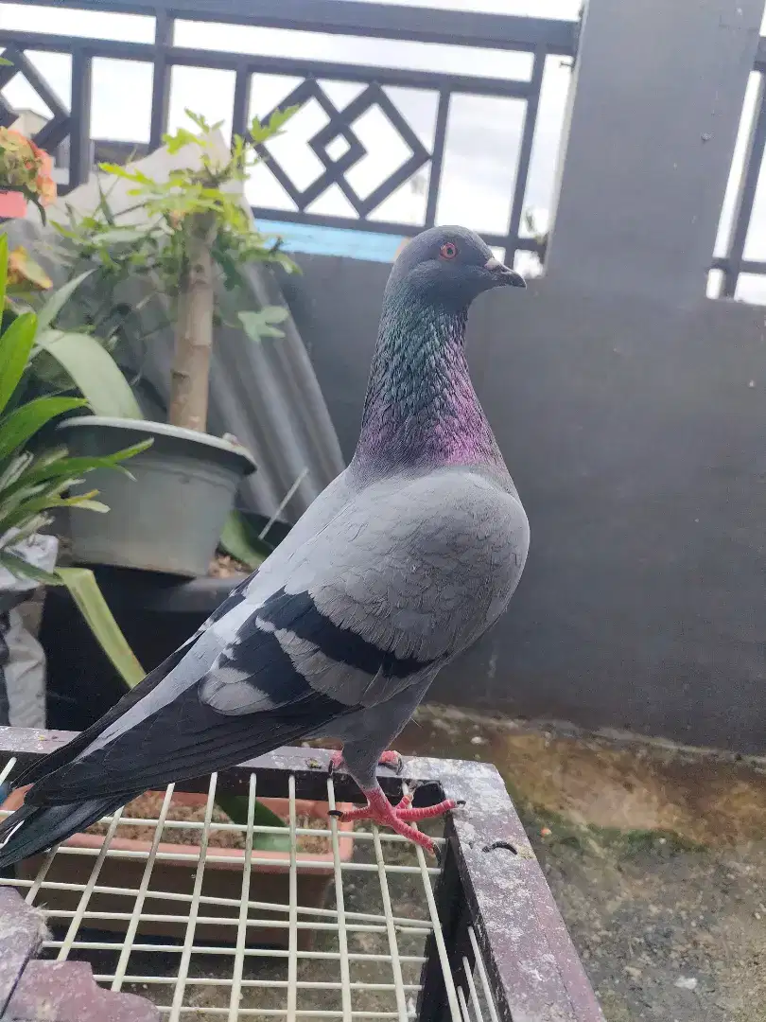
(1) I need the length of the potted plant at pixel (x=183, y=270). Spell it out.
Solution: sixty-two centimetres
(2) Could a parallel gripper set to 80 centimetres close around the green leafy plant at pixel (x=183, y=248)?
Solution: yes
(3) Checking: how far is the green leafy plant at pixel (x=183, y=248) from my camera right now? Spell it out.
Solution: one hundred twenty-two centimetres
(4) What is the distance between the camera and the gray plastic flower pot at pixel (x=155, y=495)? Spell it out.
Solution: one hundred sixteen centimetres
